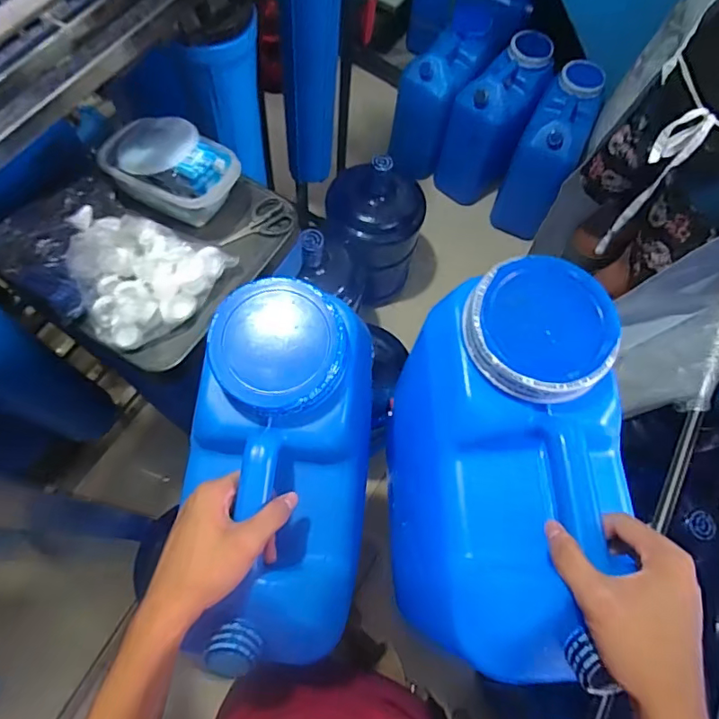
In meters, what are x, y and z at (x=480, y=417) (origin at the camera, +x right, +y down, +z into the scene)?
(0.100, 0.048, 0.428)

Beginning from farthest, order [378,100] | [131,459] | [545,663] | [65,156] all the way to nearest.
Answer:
[378,100] > [131,459] > [65,156] > [545,663]

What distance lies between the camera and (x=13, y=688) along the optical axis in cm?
106.0

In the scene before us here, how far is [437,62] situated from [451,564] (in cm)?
143.3

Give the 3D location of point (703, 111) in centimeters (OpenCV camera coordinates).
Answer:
(48.9, -35.3, 73.6)

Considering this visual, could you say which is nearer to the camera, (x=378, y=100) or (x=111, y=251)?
(x=111, y=251)

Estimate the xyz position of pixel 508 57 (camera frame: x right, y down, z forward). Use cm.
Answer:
(42.3, -86.2, 146.2)

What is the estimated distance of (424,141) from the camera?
1612 millimetres

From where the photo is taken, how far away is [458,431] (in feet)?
1.434

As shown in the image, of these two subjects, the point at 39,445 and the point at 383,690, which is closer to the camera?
the point at 383,690

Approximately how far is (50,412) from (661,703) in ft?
2.896

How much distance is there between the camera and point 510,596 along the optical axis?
1.258 feet

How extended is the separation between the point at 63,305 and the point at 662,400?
1049 mm

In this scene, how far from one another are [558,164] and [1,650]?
1728 mm

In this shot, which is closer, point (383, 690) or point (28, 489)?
point (383, 690)

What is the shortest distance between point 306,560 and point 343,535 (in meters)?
0.039

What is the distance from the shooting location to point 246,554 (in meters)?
0.367

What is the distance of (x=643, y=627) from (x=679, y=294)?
2.975 ft

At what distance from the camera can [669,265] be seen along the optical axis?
0.957 meters

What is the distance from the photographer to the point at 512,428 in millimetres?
417

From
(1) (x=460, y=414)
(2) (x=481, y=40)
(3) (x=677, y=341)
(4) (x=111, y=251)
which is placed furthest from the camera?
(2) (x=481, y=40)

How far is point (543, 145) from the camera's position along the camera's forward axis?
1.373 metres

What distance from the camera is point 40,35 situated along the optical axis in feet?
1.748
